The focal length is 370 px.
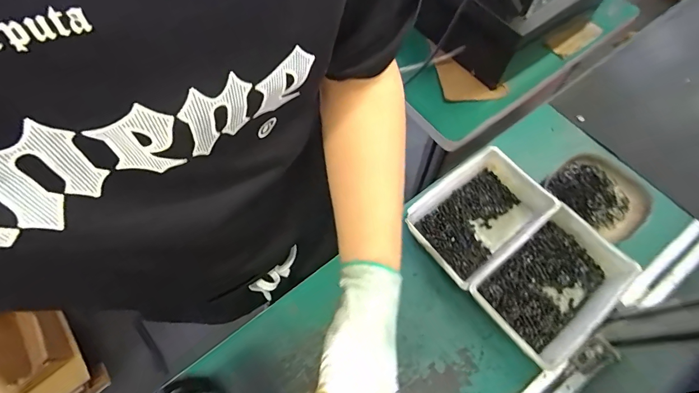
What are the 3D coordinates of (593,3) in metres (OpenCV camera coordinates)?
(0.471, -0.372, 0.708)

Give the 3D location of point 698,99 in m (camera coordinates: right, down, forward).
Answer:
(0.642, -0.178, 0.675)

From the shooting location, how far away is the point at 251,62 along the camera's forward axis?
0.192m

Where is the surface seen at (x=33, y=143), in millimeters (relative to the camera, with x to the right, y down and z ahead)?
(-147, -25, 170)

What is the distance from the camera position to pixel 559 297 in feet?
1.701

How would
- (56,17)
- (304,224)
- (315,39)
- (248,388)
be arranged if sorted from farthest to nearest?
1. (248,388)
2. (304,224)
3. (315,39)
4. (56,17)

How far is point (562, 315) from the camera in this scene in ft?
1.662

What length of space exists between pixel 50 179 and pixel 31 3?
100 mm

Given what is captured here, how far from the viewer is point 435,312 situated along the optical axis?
0.531m

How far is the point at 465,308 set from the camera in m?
0.530

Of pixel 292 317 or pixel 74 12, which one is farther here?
pixel 292 317

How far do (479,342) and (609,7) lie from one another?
75.9 centimetres

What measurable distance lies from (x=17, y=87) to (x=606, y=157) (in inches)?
28.63

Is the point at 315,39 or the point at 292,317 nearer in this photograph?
the point at 315,39

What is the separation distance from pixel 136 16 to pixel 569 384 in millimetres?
588

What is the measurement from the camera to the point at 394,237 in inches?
12.59

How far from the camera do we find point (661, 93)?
2.379ft

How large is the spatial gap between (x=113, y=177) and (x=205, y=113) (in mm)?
71

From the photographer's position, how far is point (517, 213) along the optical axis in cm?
58.1

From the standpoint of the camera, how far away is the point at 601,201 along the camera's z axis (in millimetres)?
574

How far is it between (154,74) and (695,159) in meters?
0.927

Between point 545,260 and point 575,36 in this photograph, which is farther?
point 575,36

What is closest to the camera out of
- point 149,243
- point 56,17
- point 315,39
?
point 56,17
